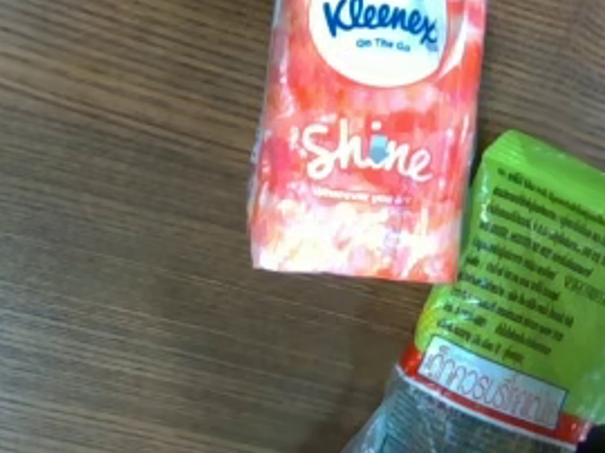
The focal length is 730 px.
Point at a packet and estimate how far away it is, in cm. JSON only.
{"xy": [377, 37], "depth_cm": 17.0}
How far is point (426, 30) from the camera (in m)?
0.170
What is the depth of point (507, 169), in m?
0.197
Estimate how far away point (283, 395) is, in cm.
22.6
